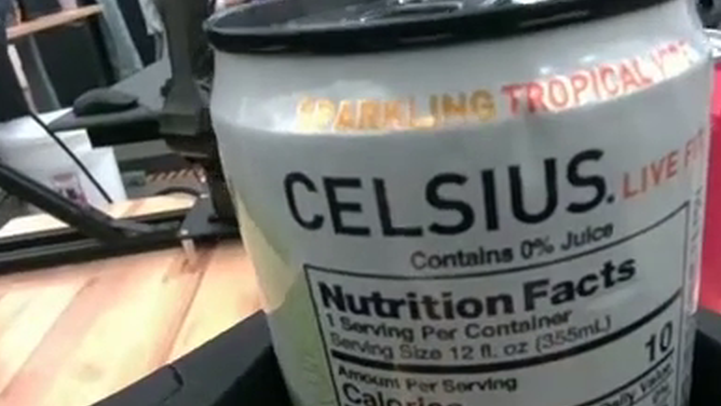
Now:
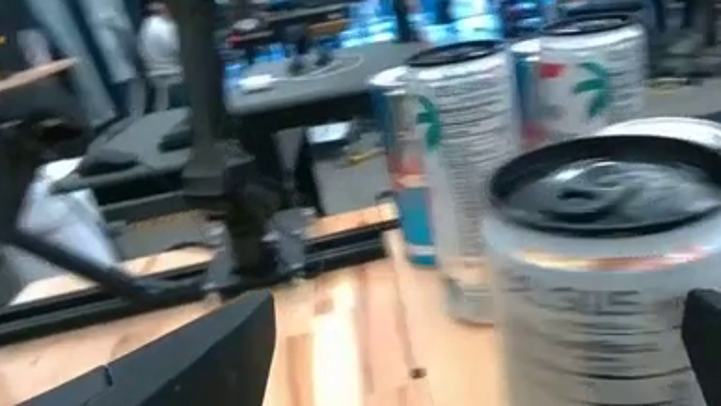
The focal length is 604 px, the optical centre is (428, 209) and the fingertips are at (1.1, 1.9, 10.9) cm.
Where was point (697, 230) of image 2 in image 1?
[584, 37]
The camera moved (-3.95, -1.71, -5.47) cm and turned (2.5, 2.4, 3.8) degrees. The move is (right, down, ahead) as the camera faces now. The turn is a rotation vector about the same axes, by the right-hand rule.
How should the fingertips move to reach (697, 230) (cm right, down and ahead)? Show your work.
Match in image 1: (584, 37)
Lens distortion: small
Corrected for the turn = (584, 37) rotated by (-2.5, -2.4, -3.8) degrees = (545, 58)
Parallax in y = 58 − 230 = -172 px
Pixels from centre = 58 − 209 = -151 px
Depth = (focal length × move down − pixels from centre × move ahead) / parallax = (604 × (-1.71) − (-151) × (-5.47)) / (-172) = (-1032.84 − 825.97) / (-172) = -1858.81 / (-172) = 10.8 cm
Right of the camera = (x − centre x) × depth / focal length = (697 − 428) × 10.8 / 604 = 4.8 cm
Down from the camera = (y − centre y) × depth / focal length = (230 − 209) × 10.8 / 604 = 0.4 cm
From the fingertips = (right, down, depth) − fingertips = (4.8, 0.4, 10.8) − (1.1, 1.9, 10.9) = (3.7, -1.5, -0.1) cm
If I closed now, would that point be between the fingertips? maybe
